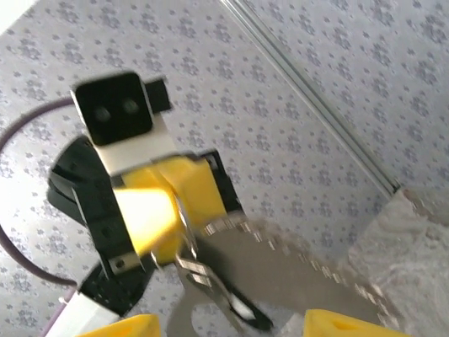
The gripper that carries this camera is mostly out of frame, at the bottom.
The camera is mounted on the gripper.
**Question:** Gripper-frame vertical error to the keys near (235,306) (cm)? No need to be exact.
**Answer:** 3 down

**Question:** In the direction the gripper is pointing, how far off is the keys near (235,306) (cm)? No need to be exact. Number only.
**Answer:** 5

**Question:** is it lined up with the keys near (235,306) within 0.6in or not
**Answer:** no

